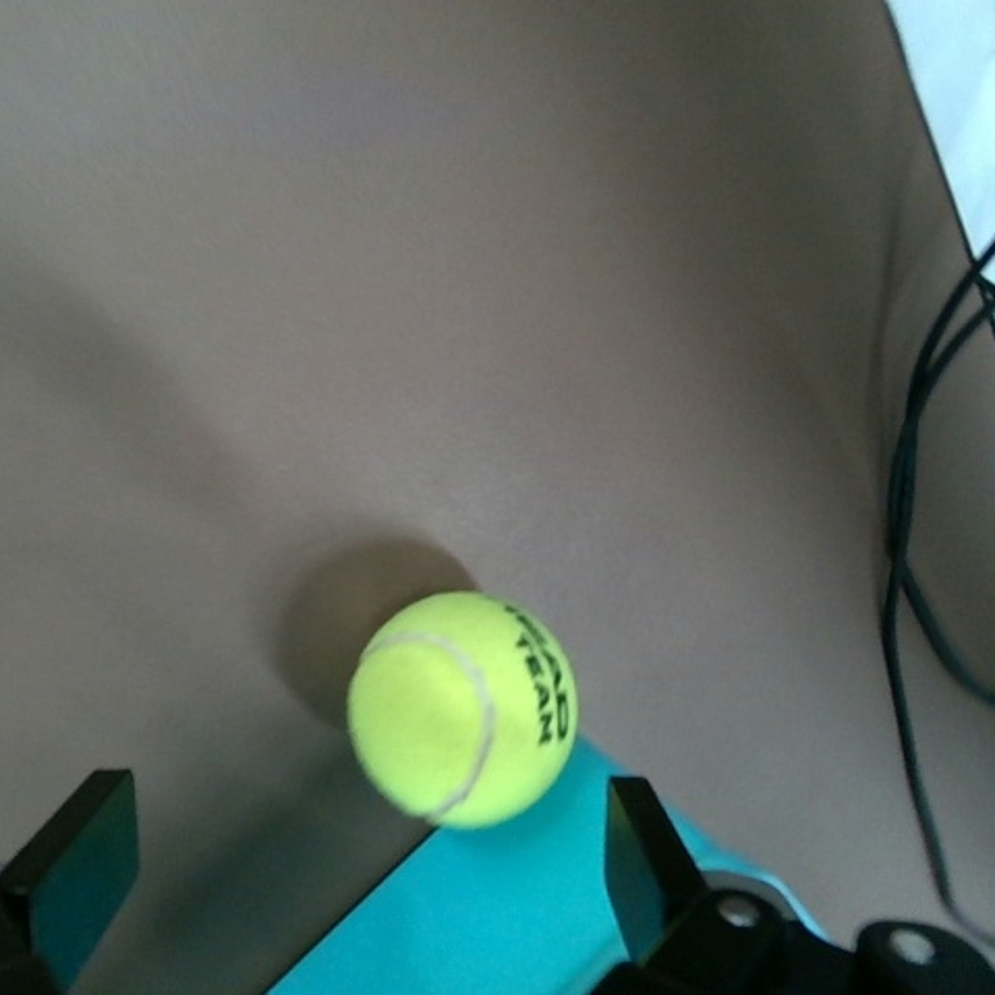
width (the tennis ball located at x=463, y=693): 6.5 cm
